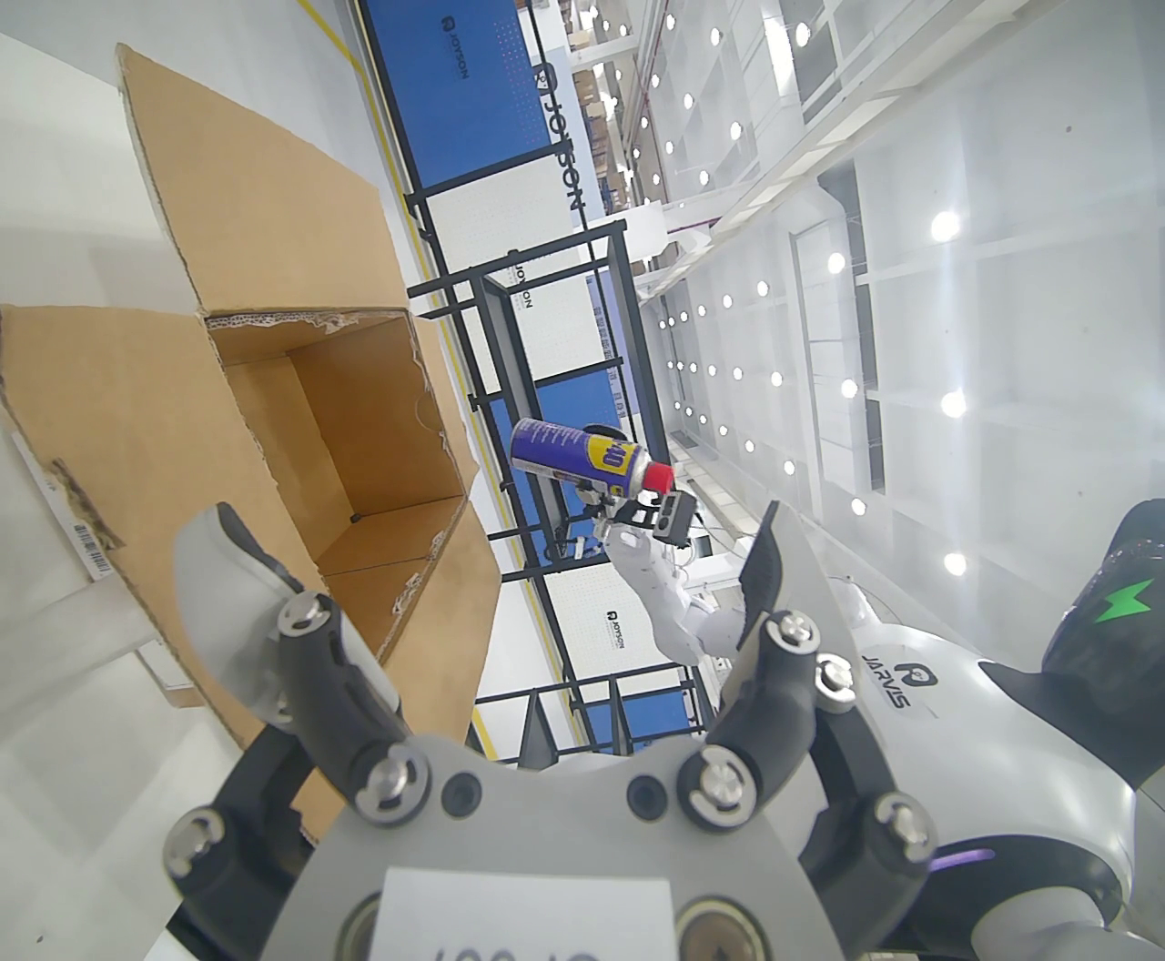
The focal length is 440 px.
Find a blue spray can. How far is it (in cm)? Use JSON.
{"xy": [621, 469], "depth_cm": 48.5}
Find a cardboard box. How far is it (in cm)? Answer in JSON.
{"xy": [305, 405], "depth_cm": 50.8}
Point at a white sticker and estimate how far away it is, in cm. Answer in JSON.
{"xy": [434, 915], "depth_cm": 4.5}
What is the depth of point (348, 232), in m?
0.356
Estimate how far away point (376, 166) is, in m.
2.548
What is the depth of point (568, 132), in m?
2.719
